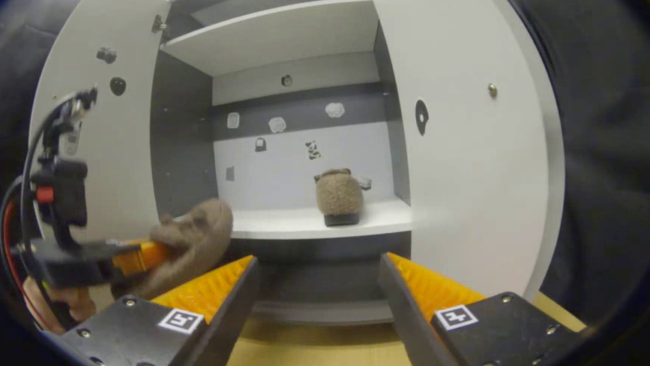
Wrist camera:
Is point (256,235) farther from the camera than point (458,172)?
Yes.
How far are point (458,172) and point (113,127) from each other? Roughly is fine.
Roughly 48 centimeters.
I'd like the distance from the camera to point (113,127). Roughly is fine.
Roughly 27 centimeters.
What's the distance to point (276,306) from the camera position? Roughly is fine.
Roughly 40 centimeters.
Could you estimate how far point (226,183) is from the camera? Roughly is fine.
Roughly 65 centimeters.
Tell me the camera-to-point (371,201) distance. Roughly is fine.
Roughly 55 centimeters.
